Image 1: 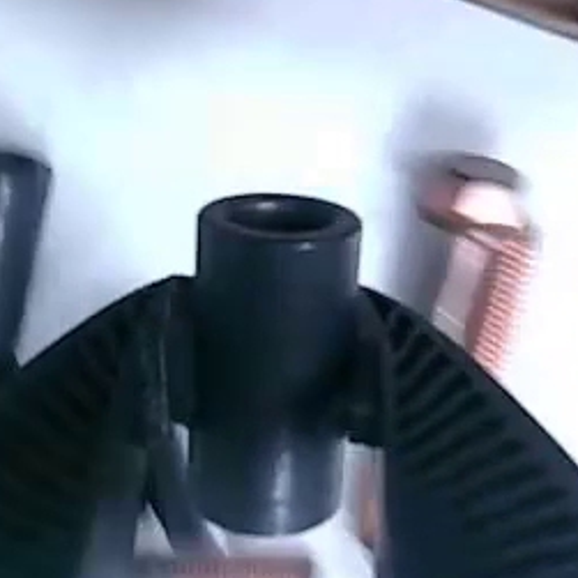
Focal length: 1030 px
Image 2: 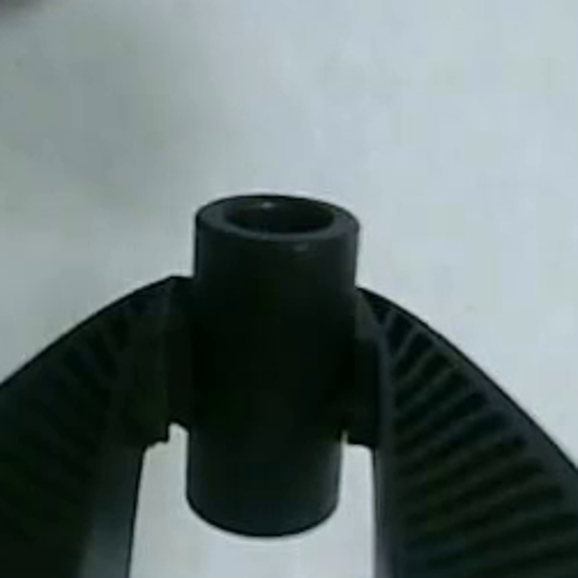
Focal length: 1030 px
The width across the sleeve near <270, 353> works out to 0.8 inches.
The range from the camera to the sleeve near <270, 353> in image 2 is 4.8 inches.
